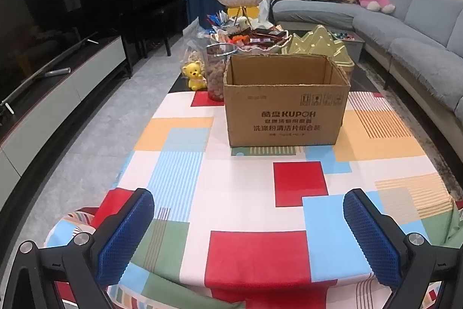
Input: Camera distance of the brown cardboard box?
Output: Around 41.3 centimetres
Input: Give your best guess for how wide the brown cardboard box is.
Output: Around 22.8 centimetres
